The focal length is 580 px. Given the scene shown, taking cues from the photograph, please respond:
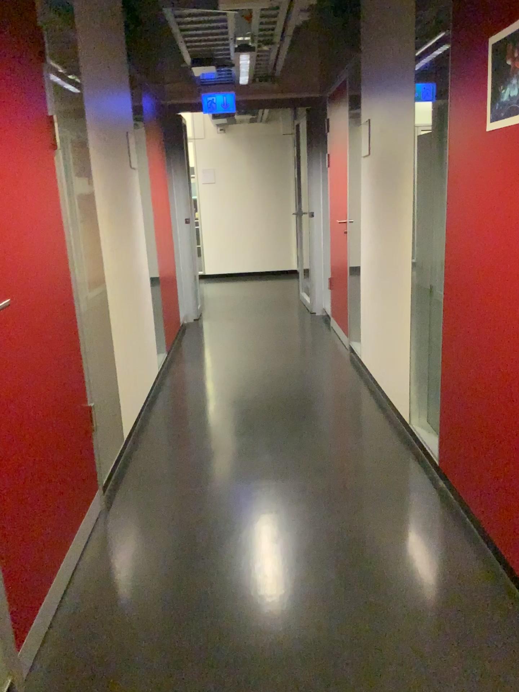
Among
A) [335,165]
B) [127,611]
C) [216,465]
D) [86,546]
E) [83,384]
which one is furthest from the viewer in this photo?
[335,165]

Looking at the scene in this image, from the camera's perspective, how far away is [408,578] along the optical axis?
6.45 feet

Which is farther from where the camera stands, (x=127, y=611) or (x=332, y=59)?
(x=332, y=59)

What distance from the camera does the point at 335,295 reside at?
4.95 meters

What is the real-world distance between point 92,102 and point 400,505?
7.63 ft

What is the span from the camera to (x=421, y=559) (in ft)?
6.76

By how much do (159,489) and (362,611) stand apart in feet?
3.77

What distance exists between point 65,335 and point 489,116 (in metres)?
1.65

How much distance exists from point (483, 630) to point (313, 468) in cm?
117

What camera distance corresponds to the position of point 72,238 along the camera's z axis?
236cm

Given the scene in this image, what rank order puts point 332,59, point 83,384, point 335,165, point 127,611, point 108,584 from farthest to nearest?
1. point 335,165
2. point 332,59
3. point 83,384
4. point 108,584
5. point 127,611

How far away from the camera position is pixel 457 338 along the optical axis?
2.20m

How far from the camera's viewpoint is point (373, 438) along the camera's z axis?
306cm

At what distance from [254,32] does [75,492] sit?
3340 mm

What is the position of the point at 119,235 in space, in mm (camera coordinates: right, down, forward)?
(-781, -578, 3227)

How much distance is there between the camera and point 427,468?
270cm

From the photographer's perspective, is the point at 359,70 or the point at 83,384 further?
the point at 359,70

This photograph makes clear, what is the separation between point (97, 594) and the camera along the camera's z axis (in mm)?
1959

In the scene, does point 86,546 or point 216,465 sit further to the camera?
point 216,465

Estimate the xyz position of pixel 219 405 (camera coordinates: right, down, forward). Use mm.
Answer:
(-251, 428, 3674)

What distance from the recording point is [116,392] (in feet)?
9.43

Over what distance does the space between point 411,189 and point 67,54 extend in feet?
5.55

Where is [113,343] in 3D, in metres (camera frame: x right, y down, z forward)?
(-0.72, 0.02, 2.87)
